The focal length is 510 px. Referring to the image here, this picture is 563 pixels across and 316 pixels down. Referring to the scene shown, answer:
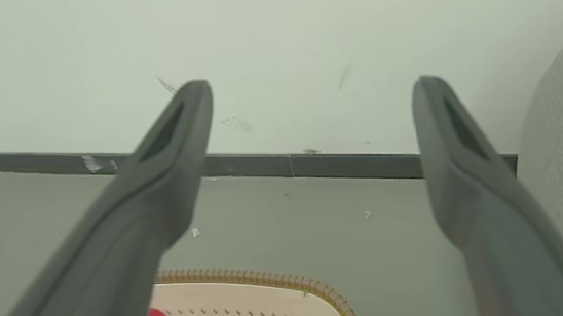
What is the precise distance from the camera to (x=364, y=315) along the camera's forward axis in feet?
2.03

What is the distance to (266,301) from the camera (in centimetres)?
51.5

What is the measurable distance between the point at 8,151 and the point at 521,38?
847mm

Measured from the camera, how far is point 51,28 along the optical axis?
69.6 cm

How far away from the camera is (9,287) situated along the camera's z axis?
2.461 feet

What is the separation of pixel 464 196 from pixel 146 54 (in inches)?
26.09

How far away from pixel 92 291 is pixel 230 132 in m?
0.70

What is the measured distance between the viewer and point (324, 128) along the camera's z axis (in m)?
0.72

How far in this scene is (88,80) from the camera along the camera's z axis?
75.2 cm

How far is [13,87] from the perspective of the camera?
797mm

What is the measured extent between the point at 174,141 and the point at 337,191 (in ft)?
2.23

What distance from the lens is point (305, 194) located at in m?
0.77

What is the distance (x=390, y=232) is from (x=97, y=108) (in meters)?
0.47

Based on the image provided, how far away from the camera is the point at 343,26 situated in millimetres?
594

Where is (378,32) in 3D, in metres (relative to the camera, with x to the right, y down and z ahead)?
(0.117, -0.148, 0.590)

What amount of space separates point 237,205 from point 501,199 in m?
0.71

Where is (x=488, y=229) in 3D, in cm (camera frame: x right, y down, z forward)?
(3.0, 1.0, 7.6)

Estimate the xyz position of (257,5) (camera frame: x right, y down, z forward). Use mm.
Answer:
(-28, -184, 599)
